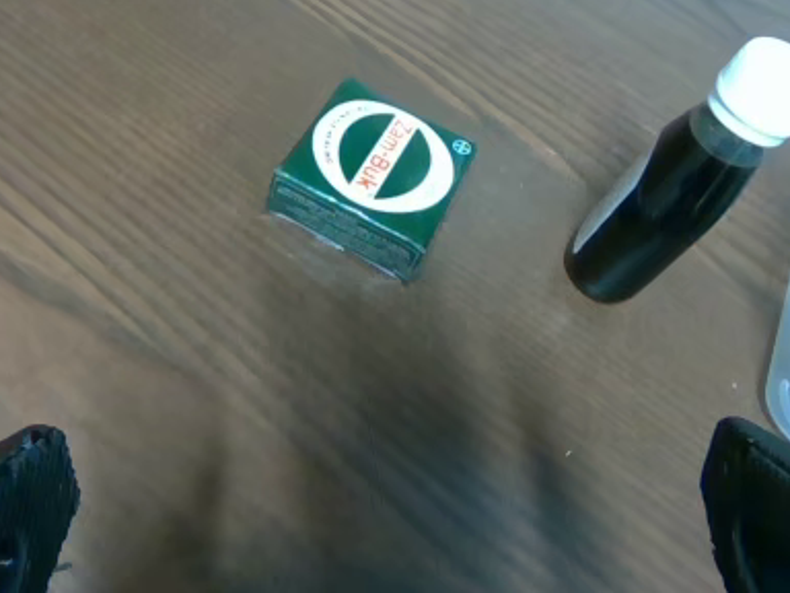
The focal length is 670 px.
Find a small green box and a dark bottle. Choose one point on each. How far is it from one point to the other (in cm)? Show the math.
Small green box: pixel (371, 173), depth ≈ 25.0 cm
Dark bottle: pixel (677, 190), depth ≈ 23.1 cm
Offset in the image plane ≈ 10.7 cm
Depth offset = 25.0 - 23.1 = 1.9 cm
Straight-line distance = sqrt(offset in the image plane^2 + depth offset^2) = sqrt(10.7^2 + 1.9^2) = 10.9 cm
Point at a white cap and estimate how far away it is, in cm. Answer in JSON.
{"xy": [772, 91], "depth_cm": 20.2}
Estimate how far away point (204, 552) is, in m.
0.186
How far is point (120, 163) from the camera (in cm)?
25.5
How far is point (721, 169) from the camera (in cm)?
22.0
